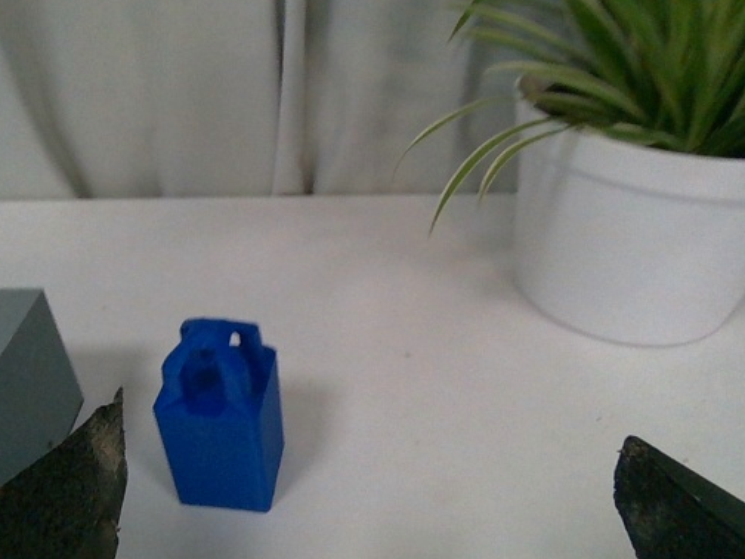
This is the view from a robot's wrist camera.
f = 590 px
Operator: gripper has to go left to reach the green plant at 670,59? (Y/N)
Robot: N.
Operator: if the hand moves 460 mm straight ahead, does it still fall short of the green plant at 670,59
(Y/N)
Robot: N.
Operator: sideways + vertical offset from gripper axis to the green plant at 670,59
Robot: Right by 182 mm and up by 33 mm.
